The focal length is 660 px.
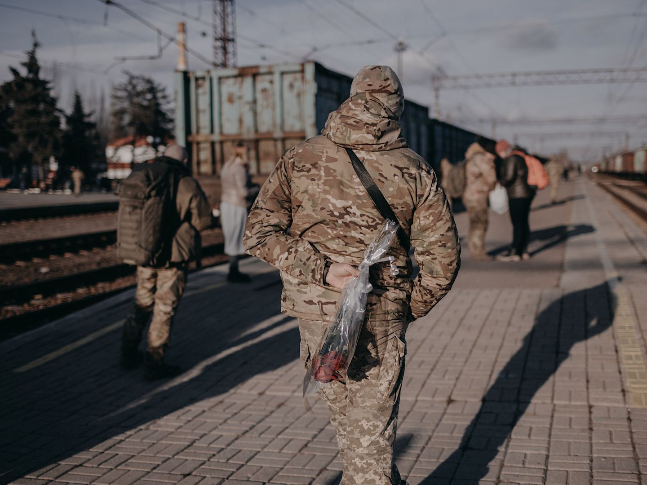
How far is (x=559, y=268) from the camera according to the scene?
9386 millimetres

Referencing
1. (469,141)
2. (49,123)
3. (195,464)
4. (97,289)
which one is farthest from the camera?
(49,123)

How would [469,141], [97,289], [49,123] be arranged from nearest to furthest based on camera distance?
[97,289], [469,141], [49,123]

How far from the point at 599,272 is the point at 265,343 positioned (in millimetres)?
5025

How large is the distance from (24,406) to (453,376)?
10.0ft

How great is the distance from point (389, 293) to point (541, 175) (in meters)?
7.95

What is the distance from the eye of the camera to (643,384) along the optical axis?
4.51 meters

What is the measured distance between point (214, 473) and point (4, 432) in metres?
1.52

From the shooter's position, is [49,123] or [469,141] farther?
[49,123]

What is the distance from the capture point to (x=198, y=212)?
5051 millimetres

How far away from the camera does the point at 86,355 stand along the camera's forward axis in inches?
227

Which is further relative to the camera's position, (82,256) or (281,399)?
(82,256)

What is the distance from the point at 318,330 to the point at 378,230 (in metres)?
0.44

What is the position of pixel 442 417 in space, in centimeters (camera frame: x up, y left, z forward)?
(-110, -75, 418)

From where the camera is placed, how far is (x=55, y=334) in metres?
6.43

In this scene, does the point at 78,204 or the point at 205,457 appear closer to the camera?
the point at 205,457

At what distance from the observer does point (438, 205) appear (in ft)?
7.99

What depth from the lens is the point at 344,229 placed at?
97.3 inches

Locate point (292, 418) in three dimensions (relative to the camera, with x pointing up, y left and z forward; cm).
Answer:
(-115, 20, 433)

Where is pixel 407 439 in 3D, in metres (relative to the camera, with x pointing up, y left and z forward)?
(-1.15, -0.49, 3.87)

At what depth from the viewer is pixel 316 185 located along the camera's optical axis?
2.46 metres

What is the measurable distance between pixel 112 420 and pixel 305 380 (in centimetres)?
234

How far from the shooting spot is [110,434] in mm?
4117
